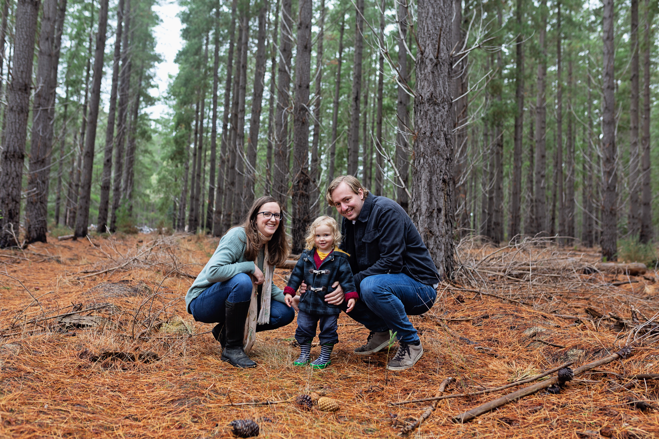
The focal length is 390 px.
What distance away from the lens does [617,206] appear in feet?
33.6

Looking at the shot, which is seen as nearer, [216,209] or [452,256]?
[452,256]

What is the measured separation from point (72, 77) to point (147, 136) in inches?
158

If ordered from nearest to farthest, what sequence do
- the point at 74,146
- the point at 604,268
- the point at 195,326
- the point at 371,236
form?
the point at 371,236 → the point at 195,326 → the point at 604,268 → the point at 74,146

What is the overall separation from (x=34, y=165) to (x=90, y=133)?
6.76 feet

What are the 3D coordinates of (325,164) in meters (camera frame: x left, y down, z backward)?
(0.21, -2.74, -19.47)

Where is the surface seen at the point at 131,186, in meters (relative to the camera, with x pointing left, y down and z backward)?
(11.76, -1.99, -23.38)

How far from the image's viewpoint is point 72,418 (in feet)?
6.66

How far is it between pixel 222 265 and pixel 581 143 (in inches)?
1151

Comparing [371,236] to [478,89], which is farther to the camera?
[478,89]

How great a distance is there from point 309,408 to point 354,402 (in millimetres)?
307

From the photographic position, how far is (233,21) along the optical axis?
16.2 metres

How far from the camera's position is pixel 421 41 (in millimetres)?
5273

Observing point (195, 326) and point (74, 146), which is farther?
point (74, 146)

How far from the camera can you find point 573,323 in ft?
13.2

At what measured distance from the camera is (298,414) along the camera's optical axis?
7.27ft

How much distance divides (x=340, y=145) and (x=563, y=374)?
20073 millimetres

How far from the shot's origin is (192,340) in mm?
3600

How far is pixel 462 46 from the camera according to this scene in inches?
324

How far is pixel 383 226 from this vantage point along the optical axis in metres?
3.21

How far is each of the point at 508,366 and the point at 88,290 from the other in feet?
15.3

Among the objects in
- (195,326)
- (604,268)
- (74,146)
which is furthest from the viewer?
(74,146)

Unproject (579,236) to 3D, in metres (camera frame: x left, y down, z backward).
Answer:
(-20.83, 1.44, -32.84)
